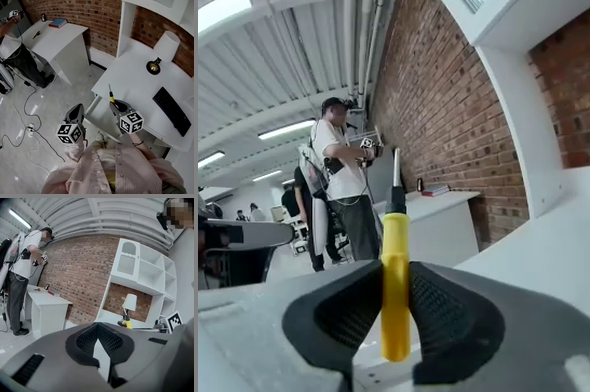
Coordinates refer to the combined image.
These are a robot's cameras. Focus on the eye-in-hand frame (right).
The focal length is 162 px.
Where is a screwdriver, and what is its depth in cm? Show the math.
Position in the image: (394, 277)
Edge pixels: (382, 255), (409, 255)
Span in pixels = 409 - 382 = 27 px
Actual span ~ 1.8 cm
Depth = focal length * actual span / span in pixels = 162 * 1.8 / 27 = 10.8 cm
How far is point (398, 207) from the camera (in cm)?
11.8
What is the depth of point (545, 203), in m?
0.370
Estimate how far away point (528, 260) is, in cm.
23.7
